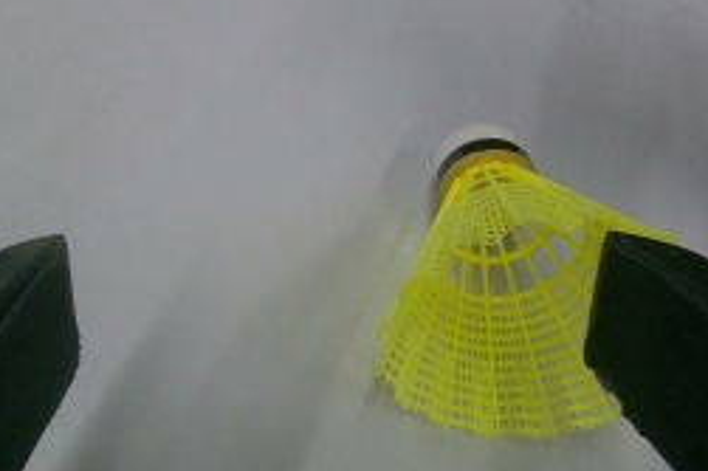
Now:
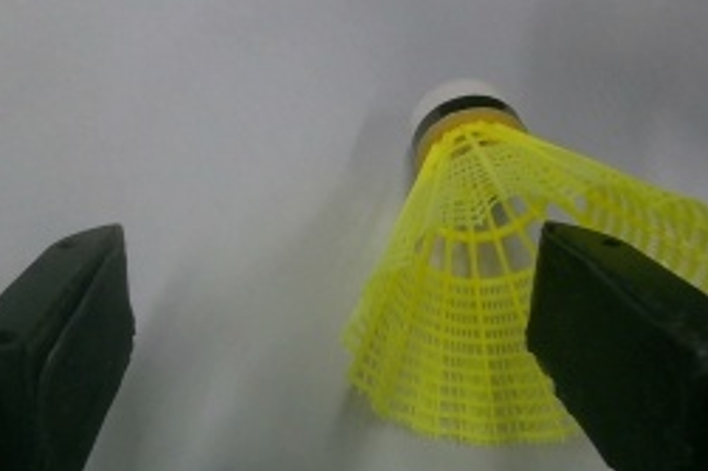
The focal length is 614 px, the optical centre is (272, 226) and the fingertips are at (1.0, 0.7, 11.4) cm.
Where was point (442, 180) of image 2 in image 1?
[465, 209]
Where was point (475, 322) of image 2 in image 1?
[484, 333]
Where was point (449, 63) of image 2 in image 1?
[472, 108]
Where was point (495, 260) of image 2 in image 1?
[503, 281]
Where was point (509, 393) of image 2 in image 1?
[511, 394]
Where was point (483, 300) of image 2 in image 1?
[492, 314]
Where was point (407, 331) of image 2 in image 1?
[427, 336]
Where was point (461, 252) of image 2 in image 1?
[474, 272]
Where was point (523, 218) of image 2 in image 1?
[529, 246]
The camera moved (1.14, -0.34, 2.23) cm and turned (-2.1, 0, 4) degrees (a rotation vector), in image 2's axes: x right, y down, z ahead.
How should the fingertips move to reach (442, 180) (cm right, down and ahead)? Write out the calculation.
Same point in image 1: (465, 209)
Lens distortion: small, but the shift is too small to rely on once the turn is undone
Depth by eye ≈ 11.4 cm
Right of the camera = (x - centre x) × depth / focal length = (442 - 272) × 11.4 / 614 = 3.2 cm
Down from the camera = (y - centre y) × depth / focal length = (180 - 226) × 11.4 / 614 = -0.9 cm
From the fingertips = (right, down, depth) - fingertips = (3.2, -0.9, 11.4) - (1.0, 0.7, 11.4) = (2.2, -1.6, 0.0) cm
If I closed now, would that point be between the fingertips? maybe
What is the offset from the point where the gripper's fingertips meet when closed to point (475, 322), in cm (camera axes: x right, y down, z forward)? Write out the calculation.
Same point in image 1: (484, 333)
Lens distortion: small
With the camera's turn undone = (484, 333) rotated by (2.1, 0, -4) degrees = (489, 295)
Disparity in y = 295 - 322 = -27 px
Pixels from centre = 295 - 226 = 69 px
Depth = (focal length × move down - pixels from centre × move ahead) / disparity = (614 × (-0.34) - 69 × 2.23) / (-27) = (-208.76 - 153.87) / (-27) = -362.63 / (-27) = 13.4 cm
Right of the camera = (x - centre x) × depth / focal length = (475 - 272) × 13.4 / 614 = 4.4 cm
Down from the camera = (y - centre y) × depth / focal length = (322 - 226) × 13.4 / 614 = 2.1 cm
From the fingertips = (right, down, depth) - fingertips = (4.4, 2.1, 13.4) - (1.0, 0.7, 11.4) = (3.4, 1.4, 2.0) cm
If I closed now, would that point be between the fingertips? no
